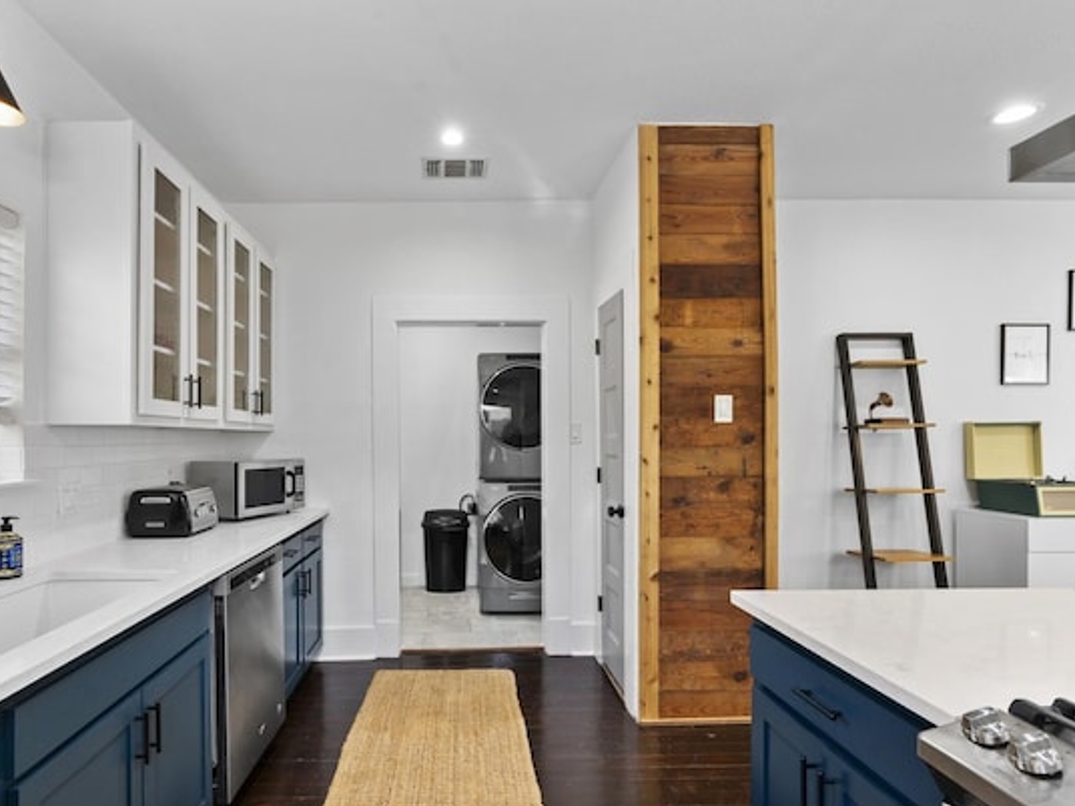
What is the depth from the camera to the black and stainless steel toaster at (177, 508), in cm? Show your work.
Edge pixels: (123, 513), (218, 511)
True size across the line of sight: about 38.4 cm
Size in pixels = sqrt((218 - 123)^2 + (513 - 511)^2) = 95 px
Focal length: about 700 px
Distance from the camera = focal length * true size / size in pixels = 700 * 38.4 / 95 = 282.9 cm
